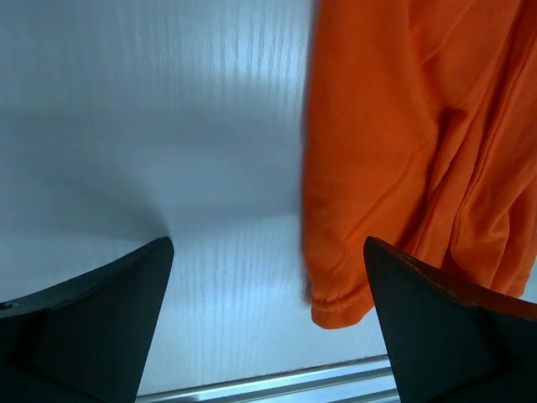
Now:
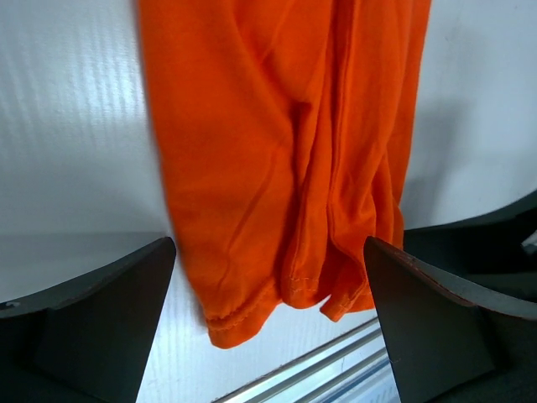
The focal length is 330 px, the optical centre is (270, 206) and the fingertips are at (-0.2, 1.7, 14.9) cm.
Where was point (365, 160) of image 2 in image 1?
[512, 178]
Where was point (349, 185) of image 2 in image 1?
[485, 200]
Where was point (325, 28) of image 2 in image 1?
[504, 32]
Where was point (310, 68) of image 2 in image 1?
[475, 74]
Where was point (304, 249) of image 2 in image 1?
[421, 256]
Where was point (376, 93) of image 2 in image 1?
out of view
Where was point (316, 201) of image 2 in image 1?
[445, 211]
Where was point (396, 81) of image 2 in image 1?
out of view
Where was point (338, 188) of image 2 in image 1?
[472, 201]
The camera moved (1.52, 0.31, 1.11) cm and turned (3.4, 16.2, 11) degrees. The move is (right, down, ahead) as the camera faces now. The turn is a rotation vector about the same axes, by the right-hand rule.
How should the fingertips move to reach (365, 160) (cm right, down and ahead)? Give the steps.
Match in image 1: (512, 178)
Lens distortion: small, but there's too little parallax to triangulate reliably
Depth ~ 18.7 cm
Right of the camera = (x - centre x) * depth / focal length = (365 - 270) * 18.7 / 330 = 5.4 cm
Down from the camera = (y - centre y) * depth / focal length = (160 - 206) * 18.7 / 330 = -2.6 cm
Offset = (right, down, depth) - fingertips = (5.4, -2.6, 18.7) - (-0.2, 1.7, 14.9) = (5.6, -4.3, 3.8) cm
Between the fingers? no
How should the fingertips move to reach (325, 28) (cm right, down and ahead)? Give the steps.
Match in image 1: (504, 32)
Lens distortion: small
Corrected for the turn = (504, 32) rotated by (-3.4, -16.2, -11) degrees = (352, 49)
Disparity in x = 352 - 325 = 27 px
Pixels from centre = 352 - 270 = 82 px
Depth = (focal length * move right - pixels from centre * move ahead) / disparity = (330 * 1.52 - 82 * 1.11) / 27 = (501.6 - 91.02) / 27 = 410.58 / 27 = 15.2 cm
Right of the camera = (x - centre x) * depth / focal length = (325 - 270) * 15.2 / 330 = 2.5 cm
Down from the camera = (y - centre y) * depth / focal length = (28 - 206) * 15.2 / 330 = -8.2 cm
Offset = (right, down, depth) - fingertips = (2.5, -8.2, 15.2) - (-0.2, 1.7, 14.9) = (2.7, -9.9, 0.3) cm
Between the fingers? no
